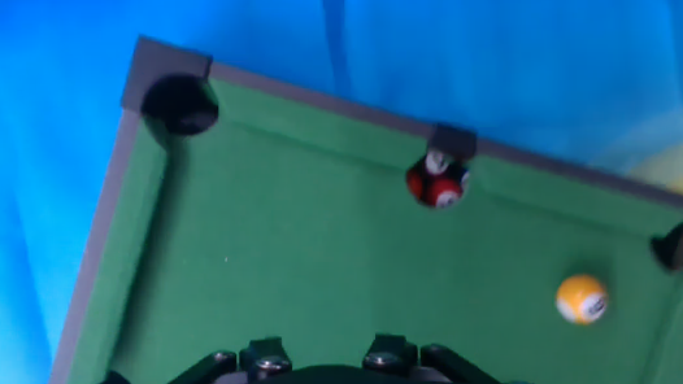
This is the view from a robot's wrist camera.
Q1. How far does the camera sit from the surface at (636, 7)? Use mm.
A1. 373 mm

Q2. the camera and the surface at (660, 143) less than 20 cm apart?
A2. No

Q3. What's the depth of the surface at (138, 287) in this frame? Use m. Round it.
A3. 0.32 m

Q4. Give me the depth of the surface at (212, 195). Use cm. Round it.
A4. 32 cm

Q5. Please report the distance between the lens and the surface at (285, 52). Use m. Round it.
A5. 0.37 m

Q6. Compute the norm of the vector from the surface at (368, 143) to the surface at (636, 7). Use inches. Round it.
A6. 8 in

